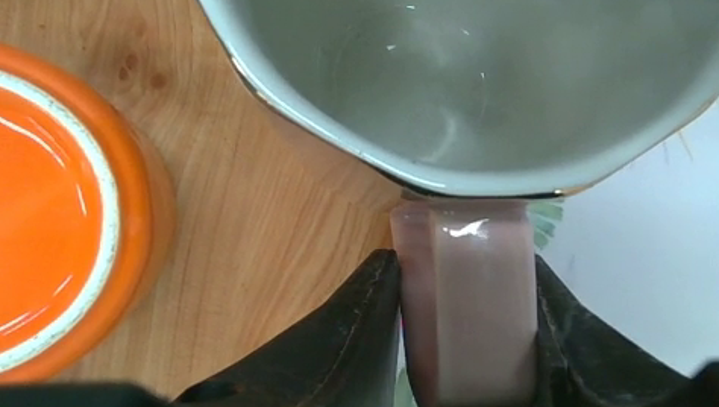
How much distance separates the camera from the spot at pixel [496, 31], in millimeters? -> 152 mm.
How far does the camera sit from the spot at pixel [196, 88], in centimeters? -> Estimated at 24.6 cm.
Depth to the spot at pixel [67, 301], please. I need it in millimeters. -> I'd estimate 157 mm.
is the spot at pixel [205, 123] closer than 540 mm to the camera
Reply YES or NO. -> YES
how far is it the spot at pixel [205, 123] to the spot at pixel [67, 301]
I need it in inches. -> About 4.1 in, straight-line.
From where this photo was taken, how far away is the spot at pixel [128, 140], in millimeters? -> 164 mm or so.
